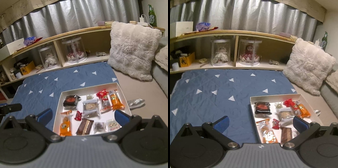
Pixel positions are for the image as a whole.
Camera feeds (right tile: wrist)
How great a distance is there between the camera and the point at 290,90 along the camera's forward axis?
627 mm

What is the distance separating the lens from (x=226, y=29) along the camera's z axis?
845 millimetres

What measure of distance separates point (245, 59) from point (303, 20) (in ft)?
2.815

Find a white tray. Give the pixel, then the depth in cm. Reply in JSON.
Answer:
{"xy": [274, 96], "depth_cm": 51.2}

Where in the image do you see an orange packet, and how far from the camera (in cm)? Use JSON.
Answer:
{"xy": [303, 109], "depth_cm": 46.0}

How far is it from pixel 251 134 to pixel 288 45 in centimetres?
98.8

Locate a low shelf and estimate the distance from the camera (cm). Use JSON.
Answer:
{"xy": [235, 32], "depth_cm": 59.9}

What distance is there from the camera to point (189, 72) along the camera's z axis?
619mm

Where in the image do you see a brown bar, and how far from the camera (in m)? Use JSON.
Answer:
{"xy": [285, 134], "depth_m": 0.351}

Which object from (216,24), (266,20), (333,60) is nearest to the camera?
(333,60)

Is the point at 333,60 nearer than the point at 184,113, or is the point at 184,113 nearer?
the point at 184,113

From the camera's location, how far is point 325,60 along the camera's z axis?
568 mm

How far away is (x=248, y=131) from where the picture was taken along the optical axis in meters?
0.372

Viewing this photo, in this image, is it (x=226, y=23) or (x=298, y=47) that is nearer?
(x=298, y=47)

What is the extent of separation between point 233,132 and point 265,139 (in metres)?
0.130

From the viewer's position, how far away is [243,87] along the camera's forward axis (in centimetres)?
58.5

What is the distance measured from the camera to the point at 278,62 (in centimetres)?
89.8

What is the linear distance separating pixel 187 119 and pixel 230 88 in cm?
30.2

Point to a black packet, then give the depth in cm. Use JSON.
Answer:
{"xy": [262, 108], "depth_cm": 44.4}

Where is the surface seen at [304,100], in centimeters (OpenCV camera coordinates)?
(30.0, 9.4, 51.0)

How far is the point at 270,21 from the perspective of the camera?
0.862 metres

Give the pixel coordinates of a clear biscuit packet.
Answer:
(285,113)

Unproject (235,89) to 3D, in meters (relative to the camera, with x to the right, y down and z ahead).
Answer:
(-0.111, 0.034, 0.554)
